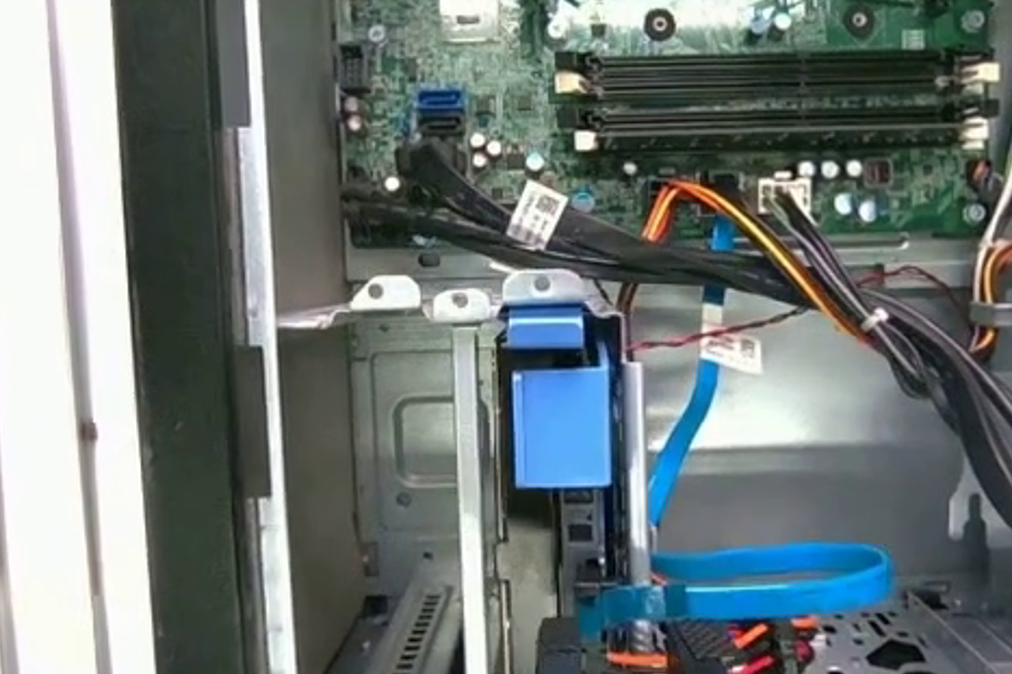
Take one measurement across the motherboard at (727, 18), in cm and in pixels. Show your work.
Physical size ≈ 24.4 cm
Opposite edges: (339, 18), (989, 18)
Apparent size = 989 - 339 = 650 px
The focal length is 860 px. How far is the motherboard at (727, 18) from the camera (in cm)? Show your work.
Depth = focal length · physical size / apparent size = 860 · 24.4 / 650 = 32.3 cm
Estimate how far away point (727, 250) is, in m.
0.282
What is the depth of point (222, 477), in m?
0.173
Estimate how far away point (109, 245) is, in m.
0.173
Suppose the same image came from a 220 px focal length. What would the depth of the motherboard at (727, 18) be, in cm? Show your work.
Depth = focal length · physical size / apparent size = 220 · 24.4 / 650 = 8.3 cm
